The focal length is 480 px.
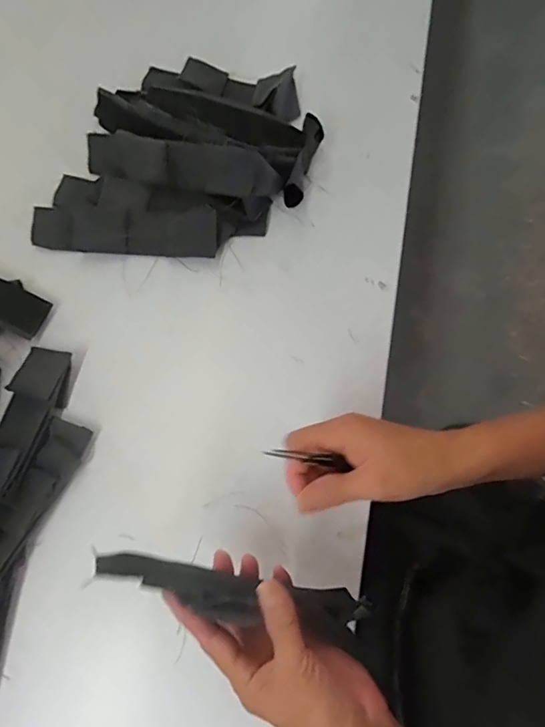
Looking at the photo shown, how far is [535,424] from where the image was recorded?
326mm

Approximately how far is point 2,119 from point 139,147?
268 mm

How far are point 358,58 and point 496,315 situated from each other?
38.26 inches

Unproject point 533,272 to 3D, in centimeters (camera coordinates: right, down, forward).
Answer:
(75.1, -26.2, 138.4)

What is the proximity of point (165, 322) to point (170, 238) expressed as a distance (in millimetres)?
94

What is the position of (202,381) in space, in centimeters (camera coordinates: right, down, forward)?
(-6.7, 1.7, 46.5)

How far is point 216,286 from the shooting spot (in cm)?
50.6

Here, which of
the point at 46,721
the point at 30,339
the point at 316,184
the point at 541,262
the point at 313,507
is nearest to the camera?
the point at 313,507

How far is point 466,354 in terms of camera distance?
1.353 m

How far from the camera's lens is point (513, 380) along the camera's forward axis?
4.134ft

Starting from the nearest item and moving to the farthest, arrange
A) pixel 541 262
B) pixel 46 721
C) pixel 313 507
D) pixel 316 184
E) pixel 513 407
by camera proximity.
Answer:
pixel 313 507 < pixel 46 721 < pixel 316 184 < pixel 513 407 < pixel 541 262

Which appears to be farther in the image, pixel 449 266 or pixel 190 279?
pixel 449 266

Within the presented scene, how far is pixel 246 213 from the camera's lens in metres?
0.516

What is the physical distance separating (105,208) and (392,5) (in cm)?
59.8

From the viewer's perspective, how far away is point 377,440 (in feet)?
1.012

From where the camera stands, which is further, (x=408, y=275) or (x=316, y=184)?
(x=408, y=275)

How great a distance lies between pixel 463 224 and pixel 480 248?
0.281ft

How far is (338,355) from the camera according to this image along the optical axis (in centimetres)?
47.7

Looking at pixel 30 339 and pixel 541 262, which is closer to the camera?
pixel 30 339

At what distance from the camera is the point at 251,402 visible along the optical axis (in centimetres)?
45.5

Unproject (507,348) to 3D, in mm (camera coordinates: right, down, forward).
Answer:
(628, -40, 1290)

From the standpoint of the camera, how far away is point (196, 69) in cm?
59.4

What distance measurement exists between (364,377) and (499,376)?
93.9 cm
